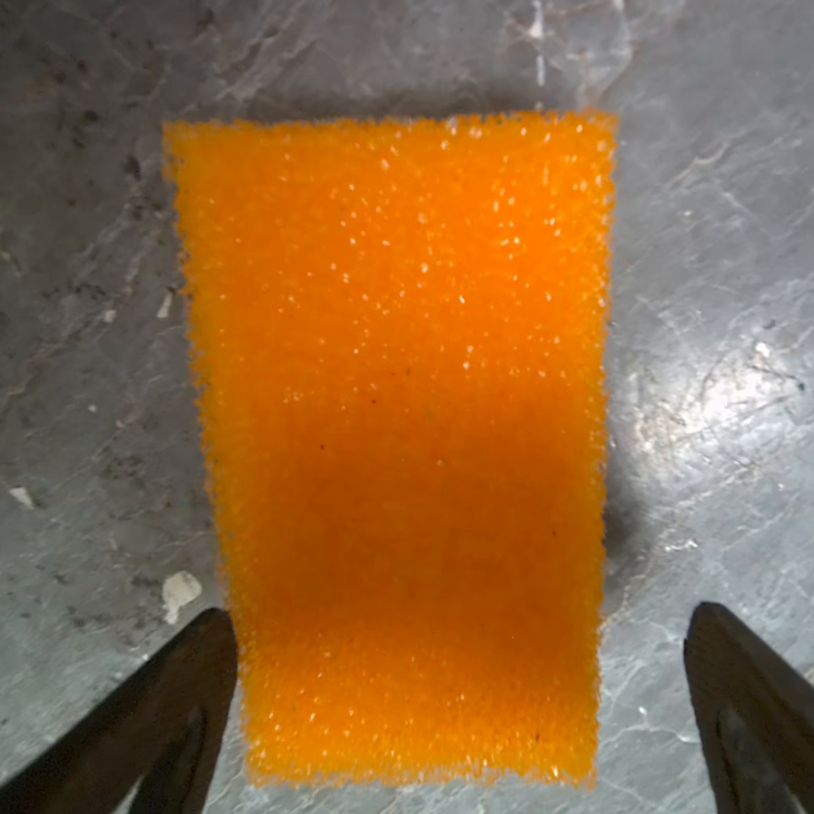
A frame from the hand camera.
[INFO] Vertical direction from the gripper axis to the orange sponge in wrist view: up
[INFO] lateral correction for the orange sponge: left 0.4 inches
[INFO] approach-axis distance from the gripper tips to the orange sponge: 0.9 inches
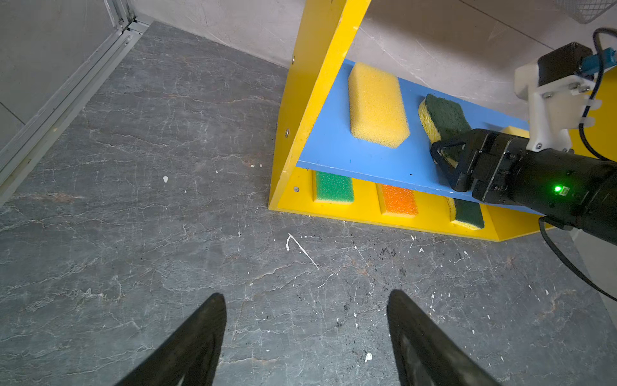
[INFO] lateral correction for the blue board @ 333,147: right 1.3 inches
[INFO] approach-axis distance from the gripper tips to the blue board @ 333,147: 7.3 inches
